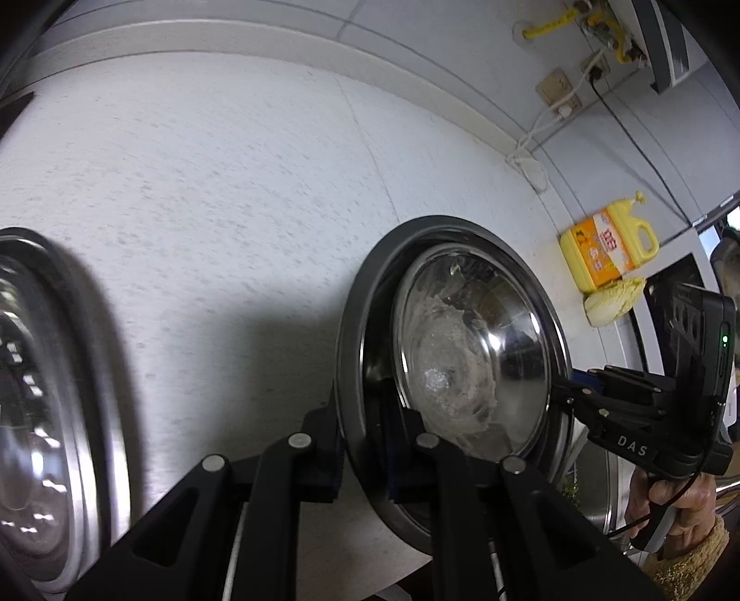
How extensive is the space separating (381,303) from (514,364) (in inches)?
4.20

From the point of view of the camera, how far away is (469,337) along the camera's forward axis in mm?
164

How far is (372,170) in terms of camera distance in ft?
0.76

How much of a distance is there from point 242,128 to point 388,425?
221 millimetres

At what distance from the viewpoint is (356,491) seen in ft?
0.41

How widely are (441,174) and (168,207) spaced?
0.954 ft

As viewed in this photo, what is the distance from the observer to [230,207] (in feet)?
0.47

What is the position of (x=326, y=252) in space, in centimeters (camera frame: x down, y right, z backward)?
(-3.5, -2.5, -16.9)

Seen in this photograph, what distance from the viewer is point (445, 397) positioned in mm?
147

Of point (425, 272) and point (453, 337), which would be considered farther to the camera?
point (453, 337)

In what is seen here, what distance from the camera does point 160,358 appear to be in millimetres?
100

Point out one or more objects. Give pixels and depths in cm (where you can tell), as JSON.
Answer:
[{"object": "yellow detergent jug", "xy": [606, 245], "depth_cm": 41.6}, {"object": "smaller steel bowl", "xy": [467, 342], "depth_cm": 16.3}, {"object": "large steel plate", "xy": [366, 333]}, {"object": "cabbage", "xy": [613, 301]}]

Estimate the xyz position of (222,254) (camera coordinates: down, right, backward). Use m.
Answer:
(-0.030, -0.075, -0.133)

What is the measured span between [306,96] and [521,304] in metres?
0.28

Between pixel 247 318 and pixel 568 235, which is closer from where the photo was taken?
pixel 247 318

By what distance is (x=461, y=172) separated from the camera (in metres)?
0.35

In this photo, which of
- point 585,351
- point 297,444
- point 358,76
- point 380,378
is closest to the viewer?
point 297,444

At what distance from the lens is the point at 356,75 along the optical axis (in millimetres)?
318
